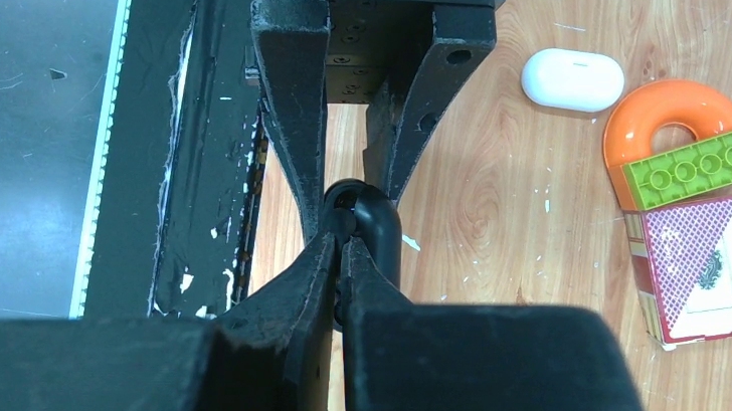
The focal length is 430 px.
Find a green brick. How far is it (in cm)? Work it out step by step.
Location: (707, 165)
Edge pixels: (701, 141), (716, 188)
Size in the image = √((716 - 701)² + (188 - 141)²) = 49 px
Actual size ≈ 3.2 cm
Distance from the camera = focal length · actual size / size in the image = 430 · 3.2 / 49 = 28.1 cm
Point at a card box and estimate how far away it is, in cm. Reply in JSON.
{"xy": [704, 268], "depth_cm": 28.0}
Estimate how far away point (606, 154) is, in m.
0.302
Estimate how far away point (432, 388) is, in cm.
3.1
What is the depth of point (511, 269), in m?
0.311
